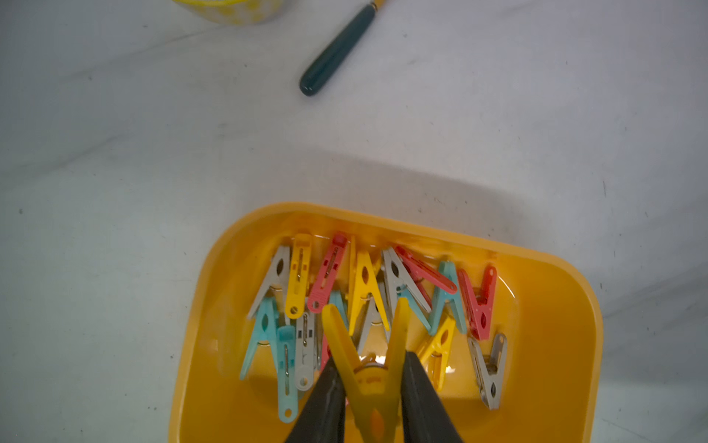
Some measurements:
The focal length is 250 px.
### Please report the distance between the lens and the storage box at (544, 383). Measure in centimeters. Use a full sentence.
Measured from the camera, the storage box at (544, 383) is 17.4 cm away.

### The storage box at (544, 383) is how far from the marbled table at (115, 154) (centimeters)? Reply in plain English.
Straight-line distance, the marbled table at (115, 154) to the storage box at (544, 383): 34.1 cm.

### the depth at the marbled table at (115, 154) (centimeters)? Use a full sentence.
The range from the camera to the marbled table at (115, 154) is 17.8 cm.

